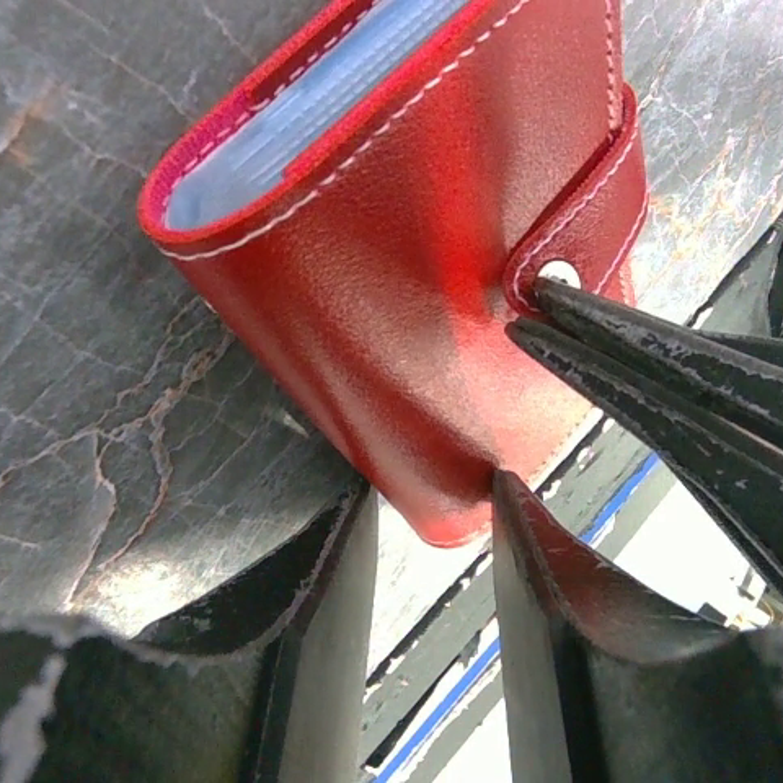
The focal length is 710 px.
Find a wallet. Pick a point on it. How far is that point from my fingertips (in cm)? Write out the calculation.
Where the fingertips would meet: pixel (431, 482), depth ≈ 14.9 cm
Wallet: pixel (411, 163), depth ≈ 8.8 cm
Forward = object depth - fingertip depth = 8.8 - 14.9 = -6.1 cm
Right of the fingertips ≈ -0.2 cm
Down from the fingertips ≈ -4.7 cm
Straight-line distance = √(forward² + right² + down²) = √((-6.1)² + (-0.2)² + (-4.7)²) = 7.7 cm
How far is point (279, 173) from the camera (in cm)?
8.0
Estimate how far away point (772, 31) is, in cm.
18.5
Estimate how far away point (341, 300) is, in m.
0.093
